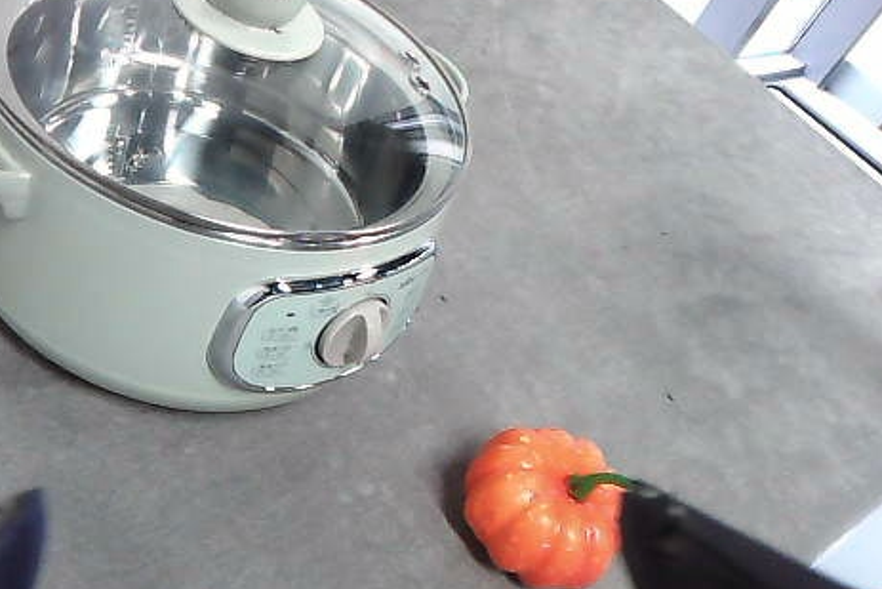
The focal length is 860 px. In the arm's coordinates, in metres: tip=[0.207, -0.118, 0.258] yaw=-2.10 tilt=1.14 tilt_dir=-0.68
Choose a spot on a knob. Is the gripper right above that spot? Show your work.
Knob: pixel (353, 336)
Where the gripper would land: below the picture
Gap right in the picture: about 0.059 m
Gap up in the picture: about 0.204 m
Picture right, in the arm's axes = (cos(yaw), sin(yaw)) = (cos(-2.10), sin(-2.10)) = (-0.505, -0.863)
Picture up, in the arm's axes = (-sin(yaw), cos(yaw)) = (0.863, -0.505)
Move = gap right * picture right + gap up * picture up = 0.059 * (-0.505, -0.863) + 0.204 * (0.863, -0.505) = (0.146, -0.154) m
New position = tip + move = (0.207, -0.118) + (0.146, -0.154) = (0.353, -0.272) m
Length of the move = sqrt(0.146^2 + (-0.154)^2) = 0.212 m
Lined up (within 0.02 m)? 0.212 >= 0.02, so no
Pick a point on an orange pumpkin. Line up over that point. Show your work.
Orange pumpkin: pixel (543, 500)
Where the gripper would land: below the picture
Gap right in the picture: about 0.167 m
Gap up in the picture: about 0.159 m
Picture right, in the arm's axes = (cos(yaw), sin(yaw)) = (cos(-2.10), sin(-2.10)) = (-0.505, -0.863)
Picture up, in the arm's axes = (-sin(yaw), cos(yaw)) = (0.863, -0.505)
Move = gap right * picture right + gap up * picture up = 0.167 * (-0.505, -0.863) + 0.159 * (0.863, -0.505) = (0.053, -0.224) m
New position = tip + move = (0.207, -0.118) + (0.053, -0.224) = (0.260, -0.342) m
Length of the move = sqrt(0.053^2 + (-0.224)^2) = 0.230 m
Lined up before the move (within 0.02 m)? 0.230 >= 0.02, so no
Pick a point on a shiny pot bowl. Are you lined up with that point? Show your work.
Shiny pot bowl: pixel (204, 164)
Where the gripper would land: below the picture
Gap right in the picture: about -0.017 m
Gap up in the picture: about 0.374 m
Picture right, in the arm's axes = (cos(yaw), sin(yaw)) = (cos(-2.10), sin(-2.10)) = (-0.505, -0.863)
Picture up, in the arm's axes = (-sin(yaw), cos(yaw)) = (0.863, -0.505)
Move = gap right * picture right + gap up * picture up = -0.017 * (-0.505, -0.863) + 0.374 * (0.863, -0.505) = (0.331, -0.174) m
New position = tip + move = (0.207, -0.118) + (0.331, -0.174) = (0.538, -0.292) m
Length of the move = sqrt(0.331^2 + (-0.174)^2) = 0.374 m
Lined up (within 0.02 m)? 0.374 >= 0.02, so no
